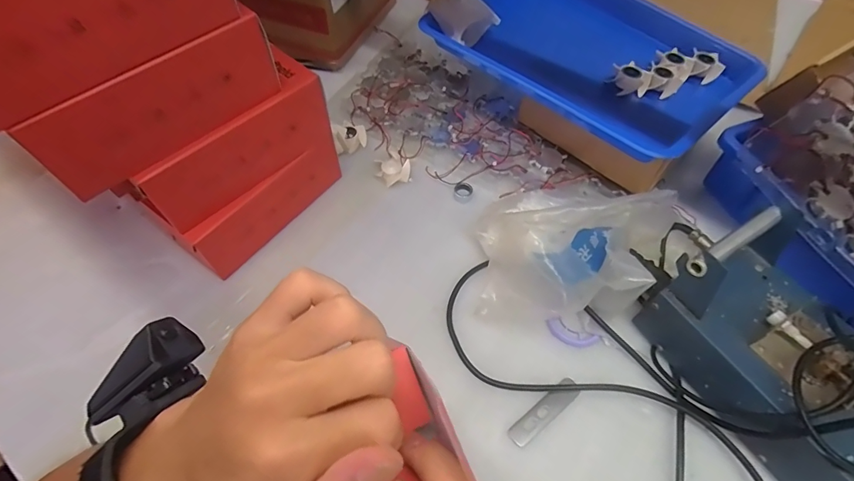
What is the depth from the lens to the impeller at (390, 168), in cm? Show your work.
Opposite edges: (391, 149), (391, 185)
True span parallel to the image plane ≈ 4.4 cm
Span in pixels = 185 − 149 = 36 px
Focal length ≈ 430 px
Distance = focal length × true span ÷ span in pixels = 430 × 4.4 ÷ 36 = 52.6 cm
